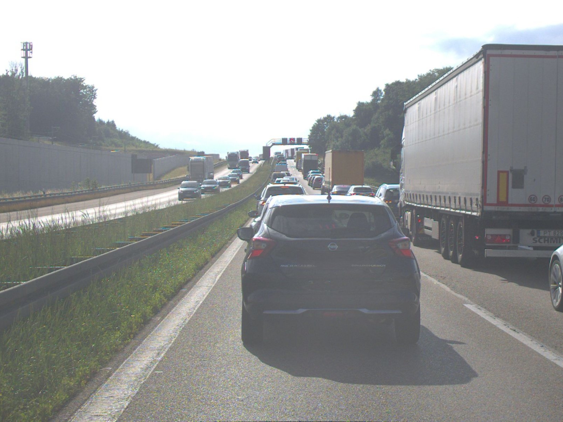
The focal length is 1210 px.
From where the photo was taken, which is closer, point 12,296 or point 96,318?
point 12,296

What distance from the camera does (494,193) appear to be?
68.0 feet

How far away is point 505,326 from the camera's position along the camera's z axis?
13.5 metres

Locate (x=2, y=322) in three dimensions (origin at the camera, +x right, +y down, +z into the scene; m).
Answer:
(-2.06, 0.82, 8.94)

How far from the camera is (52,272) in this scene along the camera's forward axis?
11.2 metres

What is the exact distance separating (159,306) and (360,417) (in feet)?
23.0

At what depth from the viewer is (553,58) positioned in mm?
20647

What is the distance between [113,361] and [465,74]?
15274mm

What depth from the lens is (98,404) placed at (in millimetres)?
8534

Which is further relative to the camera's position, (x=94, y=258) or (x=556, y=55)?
(x=556, y=55)

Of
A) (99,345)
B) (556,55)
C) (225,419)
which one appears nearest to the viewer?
(225,419)

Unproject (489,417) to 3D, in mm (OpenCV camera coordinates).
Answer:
(1414, 1401, 8200)

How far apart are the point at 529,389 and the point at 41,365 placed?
370cm

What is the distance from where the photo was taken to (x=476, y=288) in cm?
1881

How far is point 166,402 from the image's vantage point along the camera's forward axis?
868cm

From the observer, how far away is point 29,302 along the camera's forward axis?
10123mm

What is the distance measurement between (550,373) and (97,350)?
3823 millimetres

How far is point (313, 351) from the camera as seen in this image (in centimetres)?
1146

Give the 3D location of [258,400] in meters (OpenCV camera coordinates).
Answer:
(-0.17, 1.36, 8.68)

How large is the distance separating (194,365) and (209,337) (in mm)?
2016

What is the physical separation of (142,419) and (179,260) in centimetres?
1209

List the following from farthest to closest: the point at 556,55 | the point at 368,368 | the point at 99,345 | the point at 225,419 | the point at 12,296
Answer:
1. the point at 556,55
2. the point at 99,345
3. the point at 368,368
4. the point at 12,296
5. the point at 225,419
